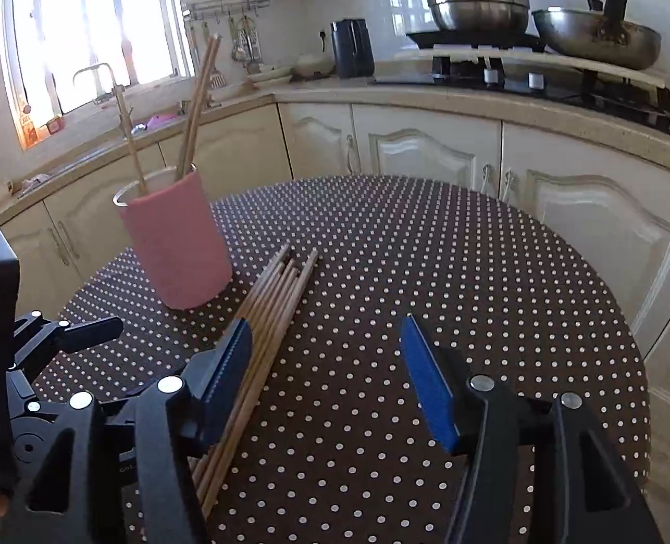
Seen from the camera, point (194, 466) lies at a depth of 14.1 centimeters.
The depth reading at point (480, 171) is 53.1 centimeters.
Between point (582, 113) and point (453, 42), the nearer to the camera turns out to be point (582, 113).
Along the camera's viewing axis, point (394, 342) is 20.7 centimeters out.
